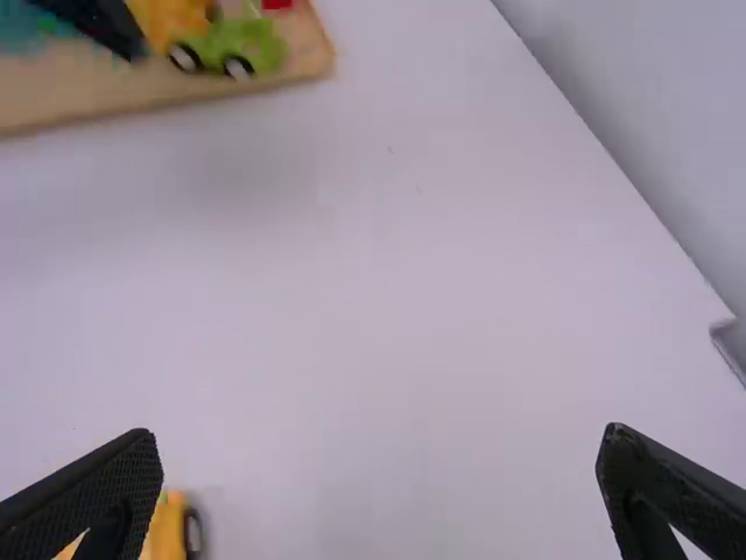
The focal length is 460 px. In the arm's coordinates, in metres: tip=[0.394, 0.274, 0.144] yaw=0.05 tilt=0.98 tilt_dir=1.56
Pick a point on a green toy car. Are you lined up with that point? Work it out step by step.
Green toy car: pixel (233, 47)
Where the gripper would land, going straight down: (351, 511)
Error right in the image ≈ -0.107 m
Error up in the image ≈ 0.341 m
Image right, in the arm's axes = (cos(yaw), sin(yaw)) = (cos(0.05), sin(0.05)) = (0.999, 0.050)
Image up, in the arm's axes = (-sin(yaw), cos(yaw)) = (-0.050, 0.999)
Move = error right × image right + error up × image up = -0.107 × (0.999, 0.050) + 0.341 × (-0.050, 0.999) = (-0.124, 0.335) m
Goal = tip + move = (0.394, 0.274) + (-0.124, 0.335) = (0.270, 0.609) m
Distance to move = √((-0.124)² + 0.335²) = 0.357 m
Lined up (within 0.02 m)? 0.357 ≥ 0.02, so no
